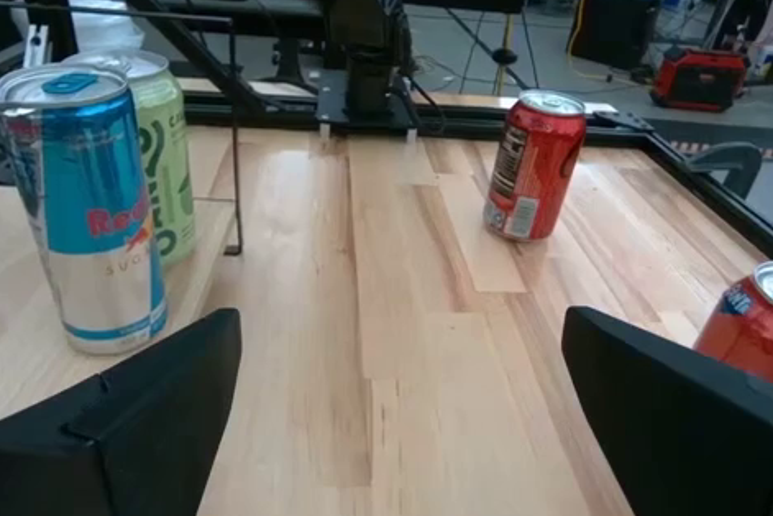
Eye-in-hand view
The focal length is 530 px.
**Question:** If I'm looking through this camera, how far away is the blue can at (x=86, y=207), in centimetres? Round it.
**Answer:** about 22 cm

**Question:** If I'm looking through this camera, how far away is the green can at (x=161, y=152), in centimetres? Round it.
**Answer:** about 29 cm

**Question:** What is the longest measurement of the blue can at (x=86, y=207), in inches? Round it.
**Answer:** about 6 in

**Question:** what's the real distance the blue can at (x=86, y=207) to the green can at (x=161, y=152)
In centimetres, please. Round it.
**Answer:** about 8 cm

